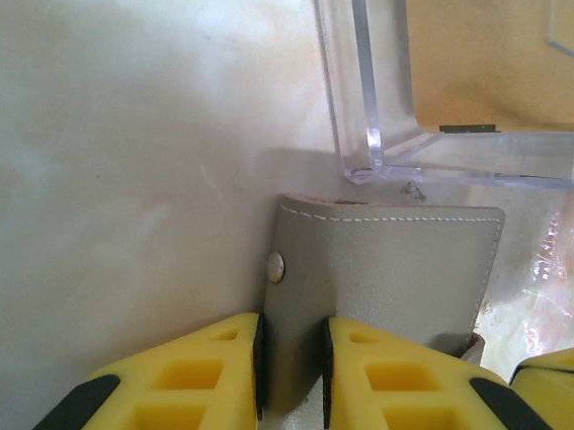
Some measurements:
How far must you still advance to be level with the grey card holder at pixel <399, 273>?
About 7mm.

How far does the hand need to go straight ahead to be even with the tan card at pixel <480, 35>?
25mm more.

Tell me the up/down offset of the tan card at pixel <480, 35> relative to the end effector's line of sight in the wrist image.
It's 64mm up.

